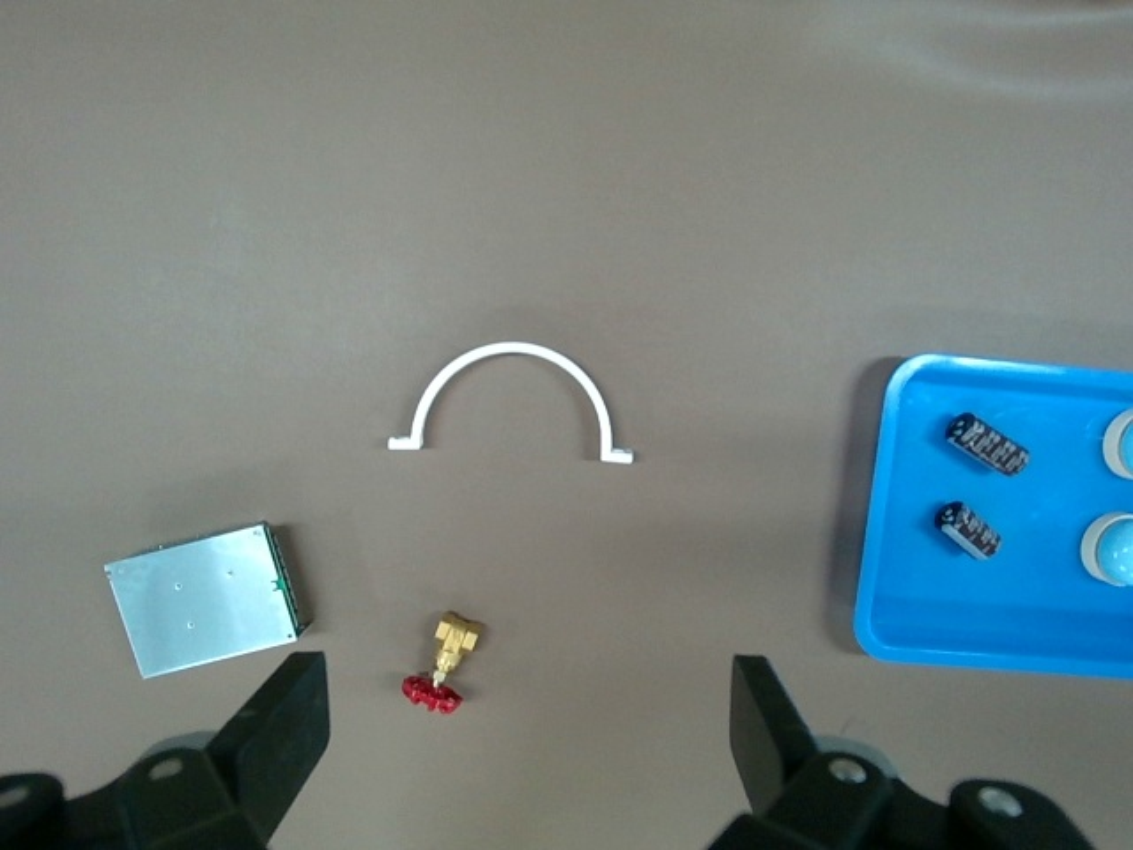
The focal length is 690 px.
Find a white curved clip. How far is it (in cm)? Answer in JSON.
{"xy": [399, 443], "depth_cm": 55.1}
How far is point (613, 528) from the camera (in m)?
0.59
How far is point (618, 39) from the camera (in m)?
0.55
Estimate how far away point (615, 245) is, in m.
0.57
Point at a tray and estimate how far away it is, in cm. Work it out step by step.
Location: (1024, 610)
Opposite edges: (992, 666), (1014, 362)
Size in the image = sqrt((1014 - 992)^2 + (666 - 362)^2) = 305 px
Real size ≈ 26.1 cm
Depth = focal length * real size / size in the image = 690 * 26.1 / 305 = 59.0 cm
